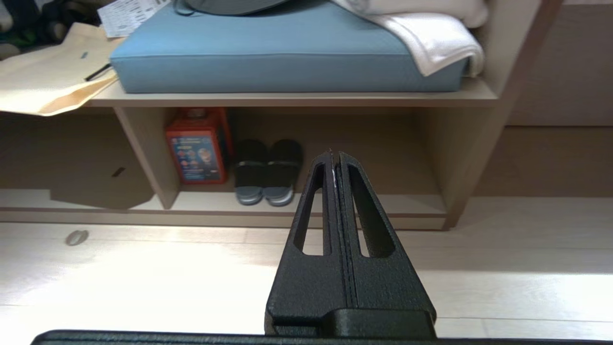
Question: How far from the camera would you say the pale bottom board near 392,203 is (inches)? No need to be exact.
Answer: approximately 35 inches

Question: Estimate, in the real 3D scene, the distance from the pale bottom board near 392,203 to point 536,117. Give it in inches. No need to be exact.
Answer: approximately 31 inches

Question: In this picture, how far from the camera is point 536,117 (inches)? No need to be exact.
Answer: approximately 48 inches

